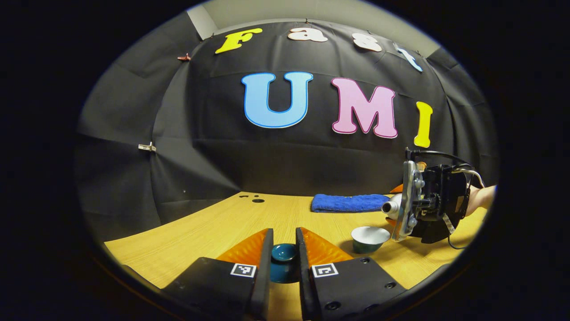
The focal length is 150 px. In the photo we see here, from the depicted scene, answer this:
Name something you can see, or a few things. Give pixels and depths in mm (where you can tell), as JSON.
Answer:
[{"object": "open teacup", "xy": [369, 238], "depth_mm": 206}, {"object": "teacup lid", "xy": [283, 252]}]

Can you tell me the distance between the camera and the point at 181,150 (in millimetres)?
577

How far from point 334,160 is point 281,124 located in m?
0.305

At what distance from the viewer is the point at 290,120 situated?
23.74 inches

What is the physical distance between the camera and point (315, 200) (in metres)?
0.561

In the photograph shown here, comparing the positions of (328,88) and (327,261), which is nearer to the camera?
(327,261)

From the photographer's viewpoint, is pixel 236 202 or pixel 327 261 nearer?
pixel 327 261

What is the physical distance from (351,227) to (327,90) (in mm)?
644

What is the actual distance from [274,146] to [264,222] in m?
0.392

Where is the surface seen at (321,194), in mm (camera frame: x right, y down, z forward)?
(181, 163, 661)

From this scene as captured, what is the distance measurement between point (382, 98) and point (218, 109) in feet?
2.790

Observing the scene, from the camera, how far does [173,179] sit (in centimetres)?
54.7

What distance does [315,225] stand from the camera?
368mm

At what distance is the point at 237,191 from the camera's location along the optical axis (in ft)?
2.415

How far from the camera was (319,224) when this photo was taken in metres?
0.375

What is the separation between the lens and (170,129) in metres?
0.517

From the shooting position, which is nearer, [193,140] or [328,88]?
[328,88]

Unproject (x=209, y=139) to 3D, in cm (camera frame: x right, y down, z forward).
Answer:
(-38.1, -14.7, 64.2)
